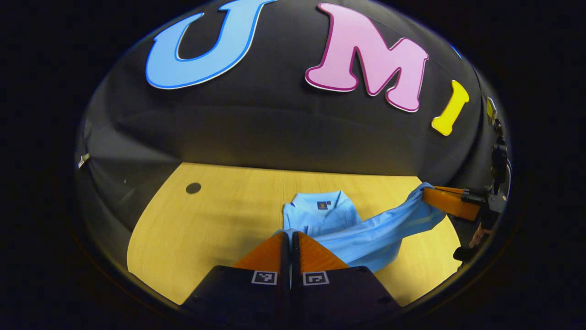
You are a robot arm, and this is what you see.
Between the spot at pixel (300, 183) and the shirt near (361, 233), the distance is 302 millimetres.
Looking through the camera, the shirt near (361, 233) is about 172 millimetres away.
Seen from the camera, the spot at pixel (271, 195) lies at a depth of 404 millimetres.
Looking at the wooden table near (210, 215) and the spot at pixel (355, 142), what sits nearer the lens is the wooden table near (210, 215).
